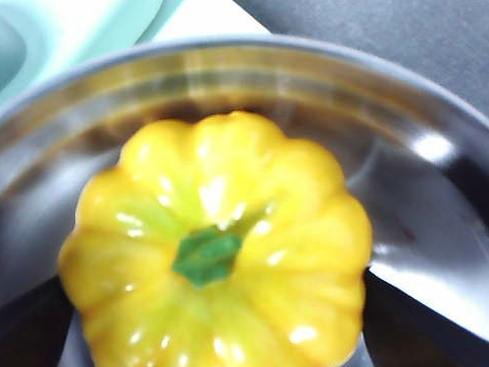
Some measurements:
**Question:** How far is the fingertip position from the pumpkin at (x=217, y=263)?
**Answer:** 1.8 cm.

